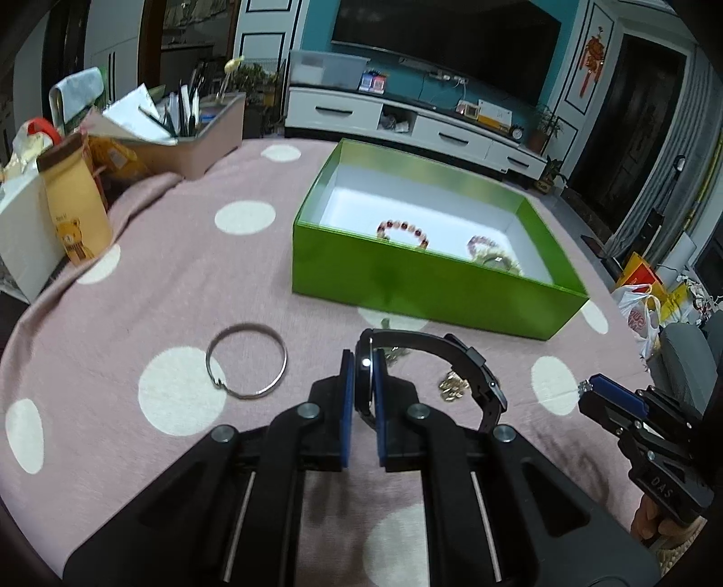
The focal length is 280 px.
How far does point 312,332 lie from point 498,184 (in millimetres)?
317

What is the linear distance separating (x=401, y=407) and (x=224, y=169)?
425mm

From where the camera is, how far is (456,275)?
20.2 cm

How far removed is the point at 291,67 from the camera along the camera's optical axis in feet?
4.196

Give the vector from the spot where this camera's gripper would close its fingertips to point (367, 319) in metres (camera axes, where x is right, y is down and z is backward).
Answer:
(0.005, -0.007, -0.104)

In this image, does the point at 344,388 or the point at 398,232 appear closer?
the point at 344,388

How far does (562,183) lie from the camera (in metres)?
2.205

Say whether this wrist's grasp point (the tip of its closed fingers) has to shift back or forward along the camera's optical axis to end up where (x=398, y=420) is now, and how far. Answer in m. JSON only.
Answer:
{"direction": "back", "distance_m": 0.054}

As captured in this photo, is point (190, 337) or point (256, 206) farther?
point (256, 206)

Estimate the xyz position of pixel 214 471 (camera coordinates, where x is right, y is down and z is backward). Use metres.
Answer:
(-0.037, 0.046, -0.050)

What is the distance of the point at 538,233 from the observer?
0.304 m

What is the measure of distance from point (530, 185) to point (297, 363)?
264.2cm

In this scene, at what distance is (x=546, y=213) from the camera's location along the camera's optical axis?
0.533 metres

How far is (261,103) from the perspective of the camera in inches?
58.27

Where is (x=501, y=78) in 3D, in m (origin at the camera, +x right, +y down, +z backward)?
(1.075, -1.604, -1.482)

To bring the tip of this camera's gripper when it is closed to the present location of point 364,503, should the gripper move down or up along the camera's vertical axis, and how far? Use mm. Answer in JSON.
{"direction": "down", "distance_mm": 100}

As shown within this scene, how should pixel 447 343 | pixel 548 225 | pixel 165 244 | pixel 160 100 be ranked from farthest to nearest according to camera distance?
pixel 548 225 → pixel 160 100 → pixel 165 244 → pixel 447 343

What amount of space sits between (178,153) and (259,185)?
0.453 feet

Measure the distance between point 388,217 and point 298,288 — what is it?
170 mm

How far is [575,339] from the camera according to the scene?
0.883ft

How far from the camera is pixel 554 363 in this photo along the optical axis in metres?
0.238

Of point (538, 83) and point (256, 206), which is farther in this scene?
point (538, 83)

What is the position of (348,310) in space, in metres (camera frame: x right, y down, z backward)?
(-0.012, 0.020, -0.236)

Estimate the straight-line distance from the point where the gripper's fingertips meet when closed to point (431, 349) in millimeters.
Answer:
35

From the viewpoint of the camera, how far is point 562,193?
2.291m

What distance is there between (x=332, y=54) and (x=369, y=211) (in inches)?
62.41

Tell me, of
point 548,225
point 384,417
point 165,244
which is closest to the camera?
point 384,417
